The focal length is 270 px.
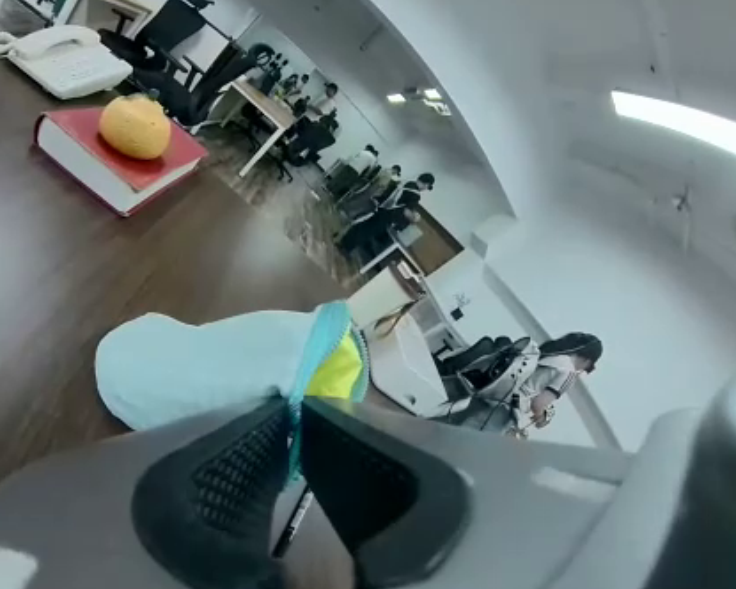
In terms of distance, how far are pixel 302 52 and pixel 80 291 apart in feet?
20.29

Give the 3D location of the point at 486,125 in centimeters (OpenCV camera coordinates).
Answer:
(133.7, -172.0, 251.0)

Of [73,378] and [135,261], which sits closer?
[73,378]

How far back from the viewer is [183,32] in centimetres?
119.4

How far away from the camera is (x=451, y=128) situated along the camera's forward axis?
4.55 m

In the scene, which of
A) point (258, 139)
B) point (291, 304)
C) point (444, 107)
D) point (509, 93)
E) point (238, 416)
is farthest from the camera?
point (444, 107)

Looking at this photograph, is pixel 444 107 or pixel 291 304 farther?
pixel 444 107

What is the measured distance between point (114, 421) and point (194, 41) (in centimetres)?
275.3

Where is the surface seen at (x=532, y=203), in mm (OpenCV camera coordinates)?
(2120, -1084, 3163)

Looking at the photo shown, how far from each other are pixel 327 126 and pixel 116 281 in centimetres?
379.9

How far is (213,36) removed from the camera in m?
1.37

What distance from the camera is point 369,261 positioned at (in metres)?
4.06

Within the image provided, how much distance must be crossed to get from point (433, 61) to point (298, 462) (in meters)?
3.05

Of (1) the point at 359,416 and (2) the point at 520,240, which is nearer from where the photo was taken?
(1) the point at 359,416

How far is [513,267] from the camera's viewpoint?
10.229ft

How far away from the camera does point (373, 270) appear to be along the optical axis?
4.34 meters

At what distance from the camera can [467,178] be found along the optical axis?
165.42 inches

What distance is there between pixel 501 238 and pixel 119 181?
3698 millimetres

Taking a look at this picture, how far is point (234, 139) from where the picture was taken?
2880 mm

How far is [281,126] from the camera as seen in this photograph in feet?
7.29

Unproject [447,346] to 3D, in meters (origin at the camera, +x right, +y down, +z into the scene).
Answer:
(0.877, 0.569, 2.966)

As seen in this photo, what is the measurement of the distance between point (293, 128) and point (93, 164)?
12.694ft

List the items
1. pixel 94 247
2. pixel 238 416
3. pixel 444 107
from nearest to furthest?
pixel 238 416 → pixel 94 247 → pixel 444 107
